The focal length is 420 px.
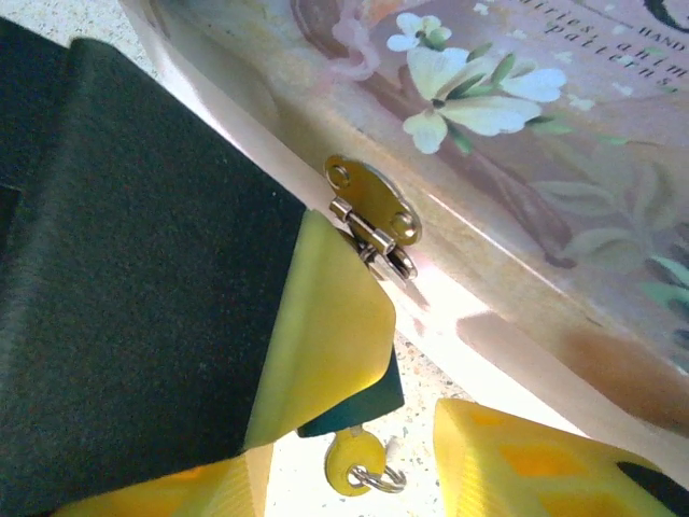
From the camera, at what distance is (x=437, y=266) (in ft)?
0.277

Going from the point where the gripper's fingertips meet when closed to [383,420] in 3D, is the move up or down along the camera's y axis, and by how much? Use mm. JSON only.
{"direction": "down", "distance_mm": 34}

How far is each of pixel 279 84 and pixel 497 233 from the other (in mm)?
50

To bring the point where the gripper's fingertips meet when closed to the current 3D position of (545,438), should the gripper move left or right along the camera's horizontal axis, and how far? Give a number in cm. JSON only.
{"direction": "right", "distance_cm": 3.2}

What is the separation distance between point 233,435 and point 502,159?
2.38 inches

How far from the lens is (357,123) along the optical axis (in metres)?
0.075

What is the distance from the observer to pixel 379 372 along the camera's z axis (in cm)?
8.5

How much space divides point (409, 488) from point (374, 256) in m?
0.126

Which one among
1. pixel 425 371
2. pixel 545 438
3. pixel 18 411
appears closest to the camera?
pixel 18 411

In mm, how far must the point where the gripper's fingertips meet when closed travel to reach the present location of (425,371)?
96

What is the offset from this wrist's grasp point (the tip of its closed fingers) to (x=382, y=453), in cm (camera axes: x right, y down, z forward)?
(0.7, 1.0, 0.5)

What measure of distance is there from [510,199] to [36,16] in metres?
0.388

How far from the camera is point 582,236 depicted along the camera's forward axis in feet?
0.213

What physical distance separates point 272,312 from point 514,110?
0.185 feet

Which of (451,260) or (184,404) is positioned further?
(451,260)

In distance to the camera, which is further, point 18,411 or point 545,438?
point 545,438

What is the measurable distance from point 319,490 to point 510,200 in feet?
0.531

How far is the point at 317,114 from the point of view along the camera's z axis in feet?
0.256

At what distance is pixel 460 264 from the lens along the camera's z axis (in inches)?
3.06

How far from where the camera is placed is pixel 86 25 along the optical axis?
0.957 feet

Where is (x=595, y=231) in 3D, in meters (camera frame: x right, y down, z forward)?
(0.039, -0.005, 0.065)

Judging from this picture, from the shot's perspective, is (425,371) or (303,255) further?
(425,371)

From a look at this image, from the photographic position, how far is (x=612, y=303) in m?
0.060

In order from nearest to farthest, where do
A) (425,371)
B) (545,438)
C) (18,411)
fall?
(18,411), (545,438), (425,371)

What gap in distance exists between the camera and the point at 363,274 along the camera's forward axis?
7.4 centimetres

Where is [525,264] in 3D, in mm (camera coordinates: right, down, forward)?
(27, 0, 64)

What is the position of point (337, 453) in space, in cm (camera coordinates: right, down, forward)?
(-0.2, 4.3, 9.5)
